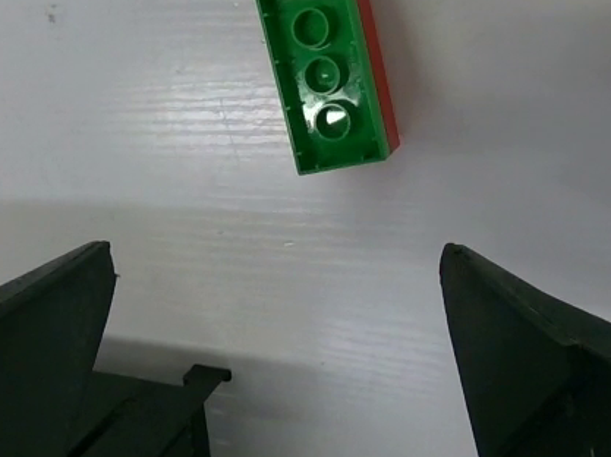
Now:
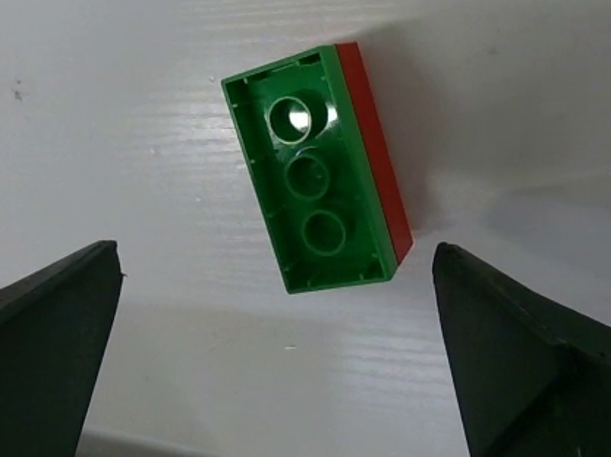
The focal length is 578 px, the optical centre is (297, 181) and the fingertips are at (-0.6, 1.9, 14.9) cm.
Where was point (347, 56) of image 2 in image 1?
out of view
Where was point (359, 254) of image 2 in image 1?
[361, 138]
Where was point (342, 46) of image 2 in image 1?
out of view
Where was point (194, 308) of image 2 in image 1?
[203, 210]
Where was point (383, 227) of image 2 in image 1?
[380, 120]
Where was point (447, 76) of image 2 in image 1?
[434, 6]
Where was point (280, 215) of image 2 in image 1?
[296, 108]
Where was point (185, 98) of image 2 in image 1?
[210, 20]
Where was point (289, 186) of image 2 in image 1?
[306, 84]
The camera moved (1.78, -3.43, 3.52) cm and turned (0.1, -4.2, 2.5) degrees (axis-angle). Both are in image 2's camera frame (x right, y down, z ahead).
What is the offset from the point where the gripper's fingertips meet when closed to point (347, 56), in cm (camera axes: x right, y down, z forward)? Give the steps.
In image 1: out of view, so can't triangulate
Depth by eye: about 16.1 cm
Right of the camera = (x - centre x) * depth / focal length = (347 - 297) * 16.1 / 578 = 1.4 cm
Down from the camera = (y - centre y) * depth / focal length = (56 - 181) * 16.1 / 578 = -3.5 cm
Offset = (right, down, depth) - fingertips = (1.4, -3.5, 16.1) - (-0.6, 1.9, 14.9) = (2.0, -5.4, 1.2) cm
Is that point where the fingertips would close? no
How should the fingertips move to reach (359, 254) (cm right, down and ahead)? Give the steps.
In image 1: (361, 138)
Lens distortion: small
Without the rotation = (361, 138) rotated by (-0.1, 4.2, -2.5) degrees = (402, 135)
Parallax in y = 135 - 254 = -119 px
Pixels from centre = 135 - 181 = -46 px
Depth = (focal length * move down - pixels from centre * move ahead) / parallax = (578 * (-3.43) - (-46) * 3.52) / (-119) = (-1982.54 - (-161.92)) / (-119) = -1820.62 / (-119) = 15.3 cm
Right of the camera = (x - centre x) * depth / focal length = (359 - 297) * 15.3 / 578 = 1.6 cm
Down from the camera = (y - centre y) * depth / focal length = (254 - 181) * 15.3 / 578 = 1.9 cm
Offset = (right, down, depth) - fingertips = (1.6, 1.9, 15.3) - (-0.6, 1.9, 14.9) = (2.2, 0.0, 0.4) cm
Is that point where the fingertips would close? maybe
